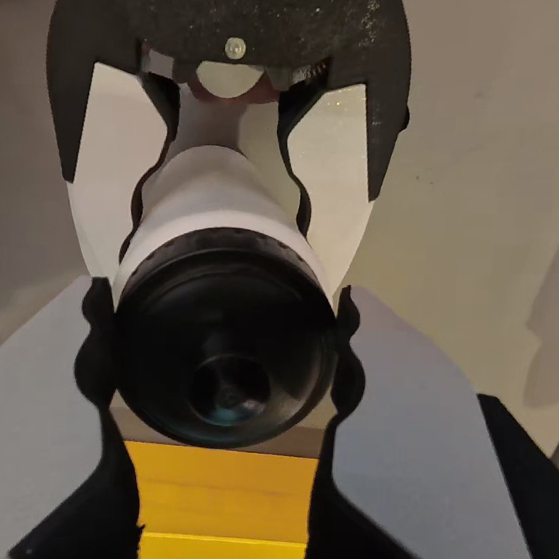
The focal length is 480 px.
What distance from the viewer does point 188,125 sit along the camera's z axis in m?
0.302

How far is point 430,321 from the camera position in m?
0.376

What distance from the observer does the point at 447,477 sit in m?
0.074

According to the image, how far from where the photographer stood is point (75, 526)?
0.060 m

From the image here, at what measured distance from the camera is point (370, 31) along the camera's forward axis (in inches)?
6.07

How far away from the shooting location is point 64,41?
142mm

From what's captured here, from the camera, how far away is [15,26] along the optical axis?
0.879 feet

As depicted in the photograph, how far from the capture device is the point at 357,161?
0.573 feet

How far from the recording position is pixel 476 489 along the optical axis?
0.239 feet

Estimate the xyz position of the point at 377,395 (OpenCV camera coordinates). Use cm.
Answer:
(1.7, 2.2, 9.0)
